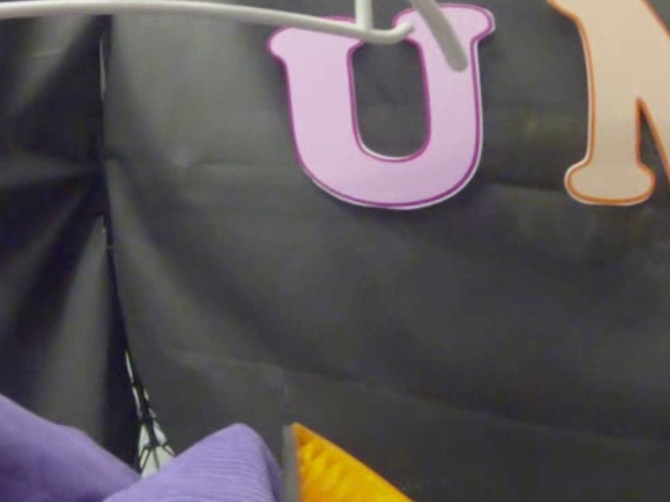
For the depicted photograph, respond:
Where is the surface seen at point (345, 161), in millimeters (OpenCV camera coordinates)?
(16, -136, 567)

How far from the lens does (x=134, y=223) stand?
0.688 metres

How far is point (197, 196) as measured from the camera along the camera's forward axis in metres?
0.643

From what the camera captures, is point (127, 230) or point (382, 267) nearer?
point (382, 267)

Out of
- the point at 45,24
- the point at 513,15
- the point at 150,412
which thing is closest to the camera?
the point at 513,15

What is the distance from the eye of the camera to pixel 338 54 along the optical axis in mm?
534

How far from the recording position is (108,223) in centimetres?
69.3

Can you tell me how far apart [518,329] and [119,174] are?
68.6cm

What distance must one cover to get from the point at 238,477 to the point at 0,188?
2.094 ft

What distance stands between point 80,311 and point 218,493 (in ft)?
2.329

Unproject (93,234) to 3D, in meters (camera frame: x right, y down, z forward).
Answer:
(-0.421, -0.035, 0.672)

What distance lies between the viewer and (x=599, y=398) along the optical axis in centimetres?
49.5

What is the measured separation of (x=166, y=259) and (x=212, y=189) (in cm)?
17.0

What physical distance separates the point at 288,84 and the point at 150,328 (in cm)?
54.6

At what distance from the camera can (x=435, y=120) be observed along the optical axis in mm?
505

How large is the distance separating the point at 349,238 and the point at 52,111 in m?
0.525

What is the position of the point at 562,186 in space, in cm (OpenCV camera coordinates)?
(27.6, -8.5, 46.2)

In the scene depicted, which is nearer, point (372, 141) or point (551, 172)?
point (551, 172)

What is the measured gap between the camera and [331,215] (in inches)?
23.07

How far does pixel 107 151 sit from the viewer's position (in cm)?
66.4

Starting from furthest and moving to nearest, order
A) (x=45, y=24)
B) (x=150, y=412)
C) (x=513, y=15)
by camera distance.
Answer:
(x=150, y=412)
(x=45, y=24)
(x=513, y=15)

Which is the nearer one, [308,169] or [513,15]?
[513,15]

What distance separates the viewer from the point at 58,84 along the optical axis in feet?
1.795
